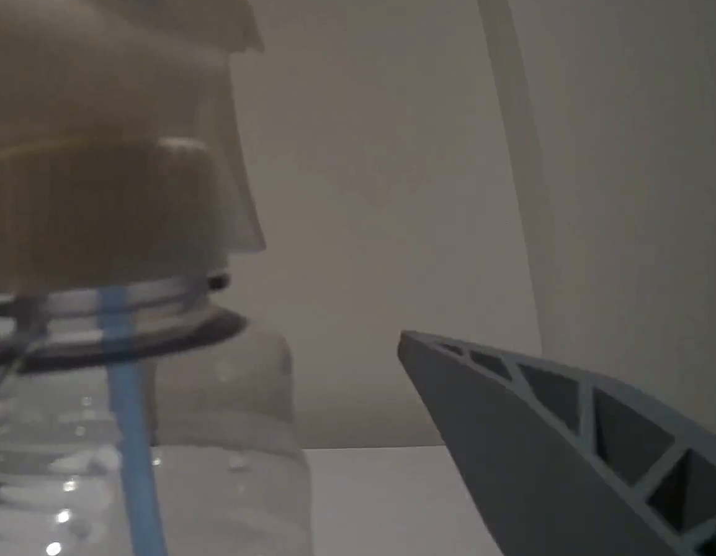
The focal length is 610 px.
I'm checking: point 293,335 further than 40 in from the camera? No.
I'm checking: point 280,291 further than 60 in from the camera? No.
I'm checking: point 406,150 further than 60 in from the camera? No.
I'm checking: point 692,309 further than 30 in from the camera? No.
